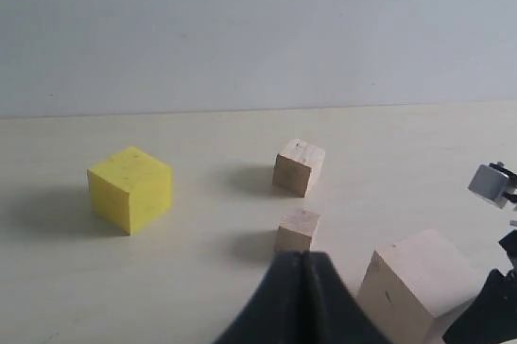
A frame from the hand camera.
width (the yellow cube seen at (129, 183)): 9.3 cm
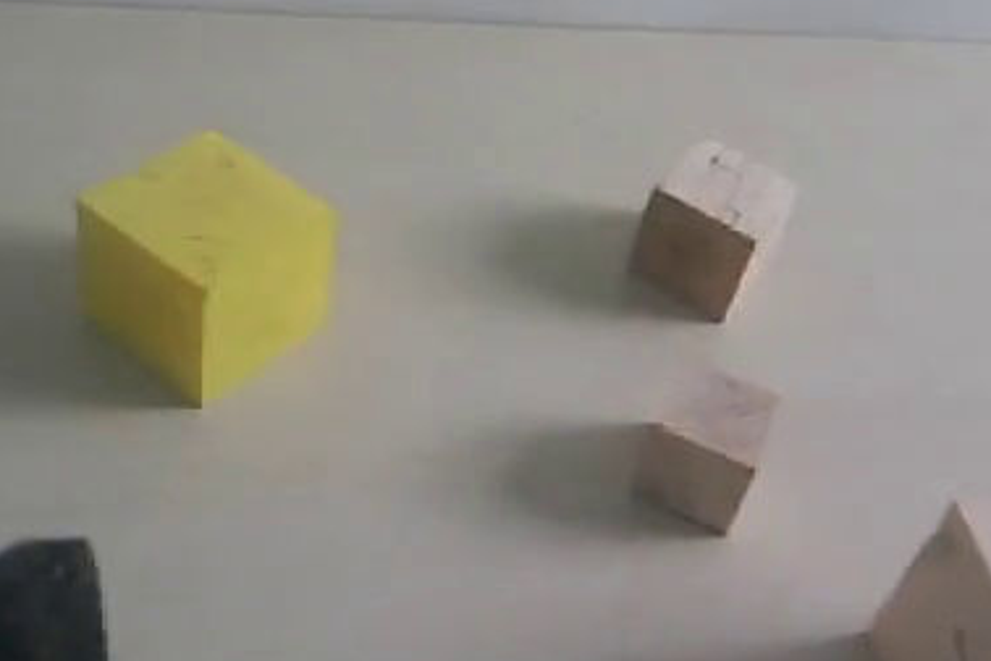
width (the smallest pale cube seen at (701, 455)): 3.7 cm
